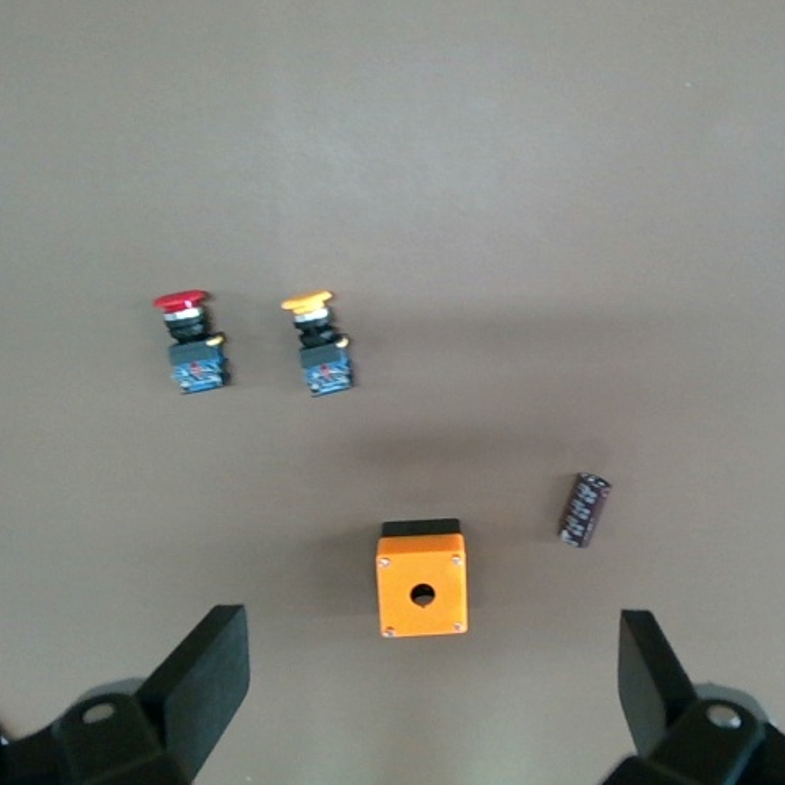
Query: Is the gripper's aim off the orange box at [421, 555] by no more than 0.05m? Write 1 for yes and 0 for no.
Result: 0
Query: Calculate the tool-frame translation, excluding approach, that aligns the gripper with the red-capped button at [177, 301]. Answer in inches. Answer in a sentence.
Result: In the tool frame, pointing the fingers straight at the red-capped button at [177, 301] calls for a shift of 8.6in left and 3.7in up.
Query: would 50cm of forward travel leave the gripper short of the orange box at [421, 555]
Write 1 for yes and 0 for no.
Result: 0
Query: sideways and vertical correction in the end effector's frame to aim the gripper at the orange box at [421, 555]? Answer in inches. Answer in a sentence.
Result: The sideways and vertical offset from the gripper's axis to the orange box at [421, 555] is 1.4in left and 4.4in down.
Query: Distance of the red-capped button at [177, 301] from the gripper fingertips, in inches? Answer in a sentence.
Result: The red-capped button at [177, 301] lies roughly 16.2in from the fingertips.
